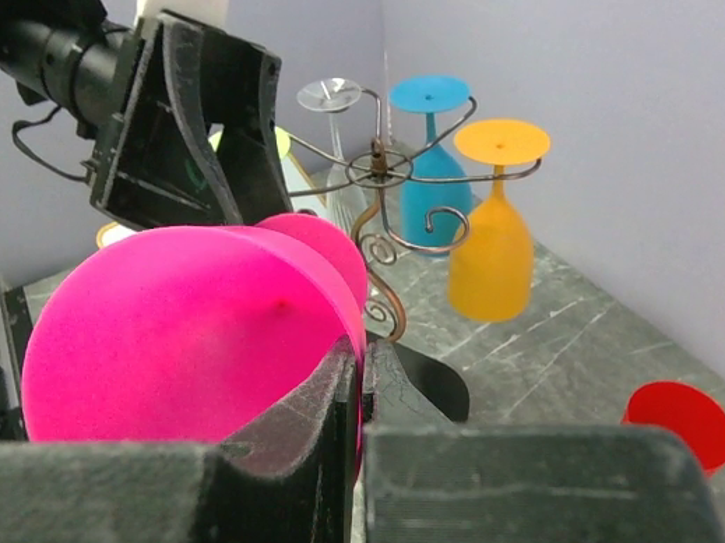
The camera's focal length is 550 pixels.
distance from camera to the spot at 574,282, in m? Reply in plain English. From the lens, the spot at 574,282 is about 0.783 m away.
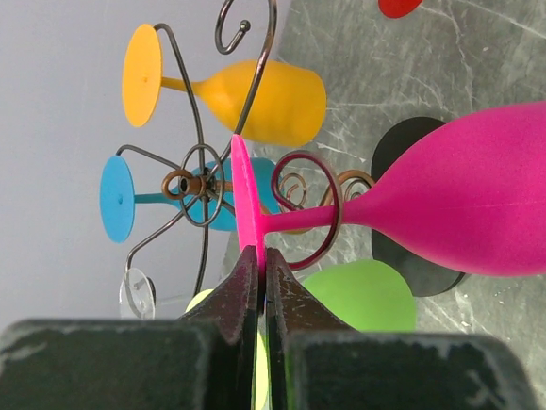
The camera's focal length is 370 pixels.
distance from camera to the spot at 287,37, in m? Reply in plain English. From the lens, the spot at 287,37 is about 0.654 m away.
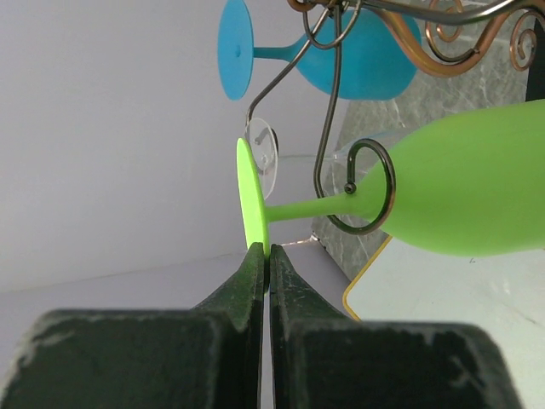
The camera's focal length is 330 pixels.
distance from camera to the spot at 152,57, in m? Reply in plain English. From the lens, the spot at 152,57 is about 0.472 m away.
